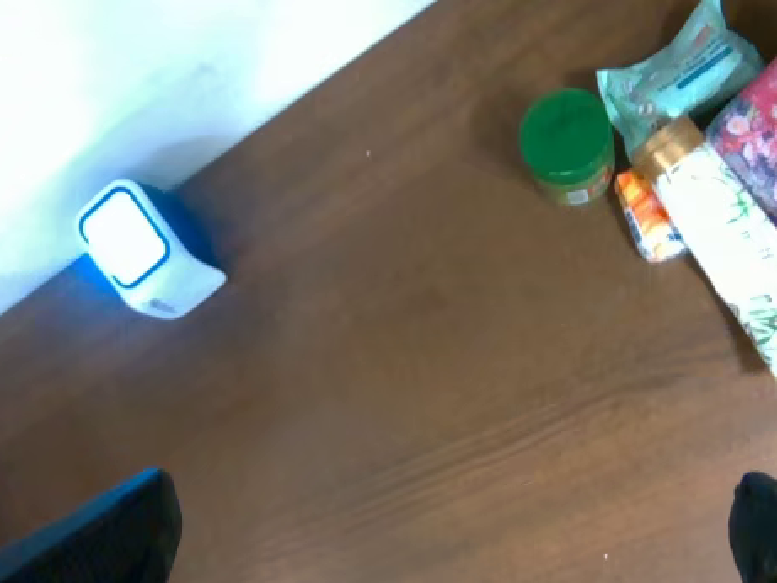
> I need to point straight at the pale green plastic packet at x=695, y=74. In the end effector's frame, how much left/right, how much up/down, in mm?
right: 186 mm and up: 56 mm
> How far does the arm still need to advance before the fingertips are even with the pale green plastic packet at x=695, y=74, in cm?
38.0 cm
